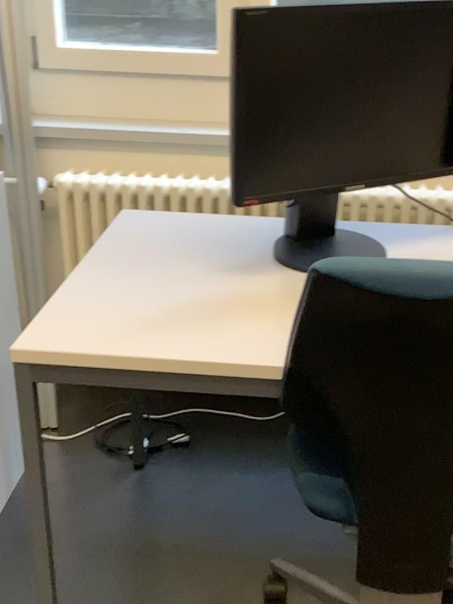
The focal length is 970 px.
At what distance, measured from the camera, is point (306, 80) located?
1.87m

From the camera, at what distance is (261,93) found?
182 cm

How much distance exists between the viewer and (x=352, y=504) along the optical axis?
5.29 ft

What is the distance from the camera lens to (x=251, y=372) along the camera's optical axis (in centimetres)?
162

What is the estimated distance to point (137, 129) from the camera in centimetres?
285

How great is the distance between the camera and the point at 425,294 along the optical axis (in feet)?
4.51

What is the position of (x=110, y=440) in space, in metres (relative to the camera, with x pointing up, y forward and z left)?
(-0.39, 2.74, 0.33)

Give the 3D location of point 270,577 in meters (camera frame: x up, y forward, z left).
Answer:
(-0.62, 2.15, -0.10)

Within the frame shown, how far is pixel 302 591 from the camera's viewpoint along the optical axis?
2.11 meters

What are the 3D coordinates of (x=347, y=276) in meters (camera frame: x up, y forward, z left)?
(0.04, 1.42, -0.18)

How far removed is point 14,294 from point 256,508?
84 centimetres

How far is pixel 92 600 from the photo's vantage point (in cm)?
216

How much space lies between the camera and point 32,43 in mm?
2864
